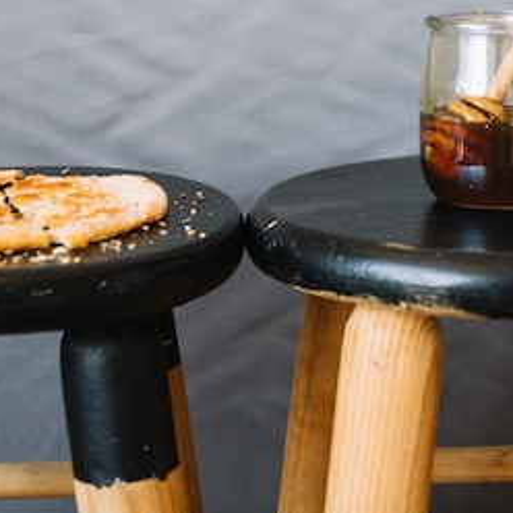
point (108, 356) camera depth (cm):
100.7
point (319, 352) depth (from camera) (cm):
117.3
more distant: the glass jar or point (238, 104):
point (238, 104)
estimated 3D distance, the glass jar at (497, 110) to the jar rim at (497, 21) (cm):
5.3
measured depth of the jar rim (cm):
112.2
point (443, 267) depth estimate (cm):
99.9
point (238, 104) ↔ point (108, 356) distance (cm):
42.3
